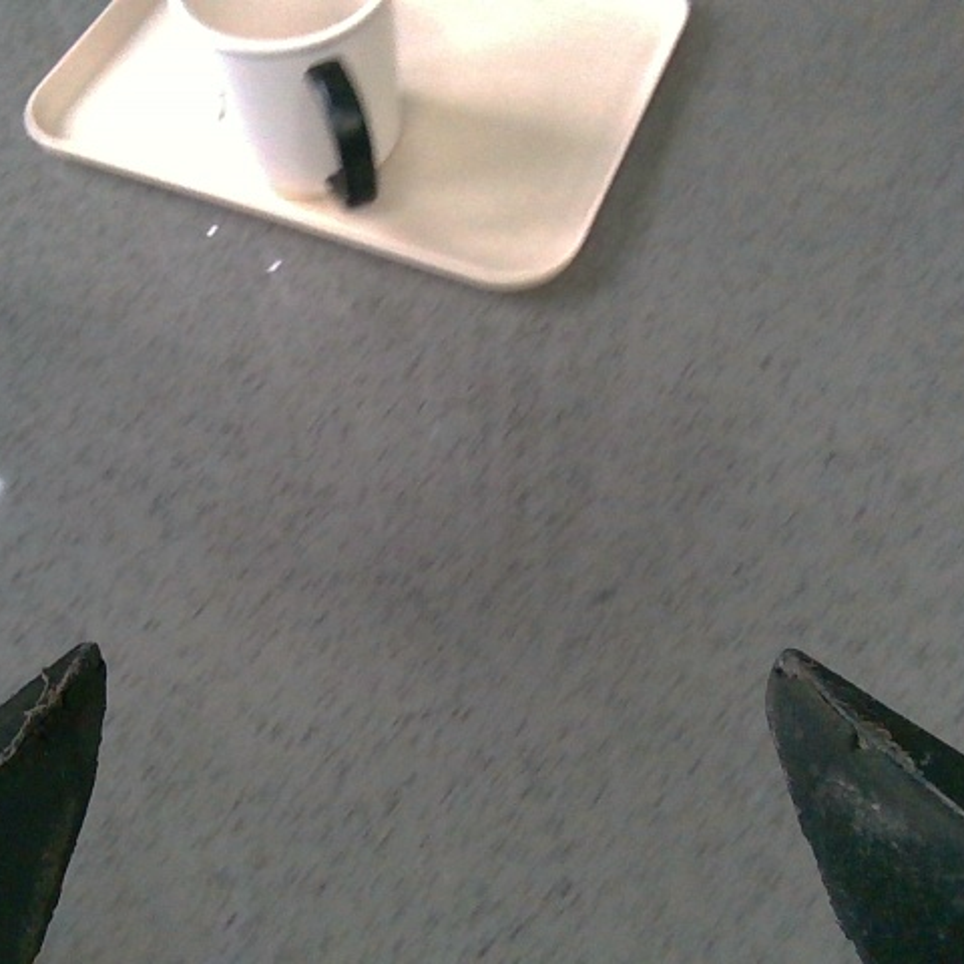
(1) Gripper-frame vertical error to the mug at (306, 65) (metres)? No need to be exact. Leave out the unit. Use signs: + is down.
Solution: -0.06
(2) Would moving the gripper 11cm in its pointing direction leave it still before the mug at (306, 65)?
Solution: Yes
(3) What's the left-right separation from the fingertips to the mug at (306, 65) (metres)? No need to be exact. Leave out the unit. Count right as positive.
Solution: -0.03
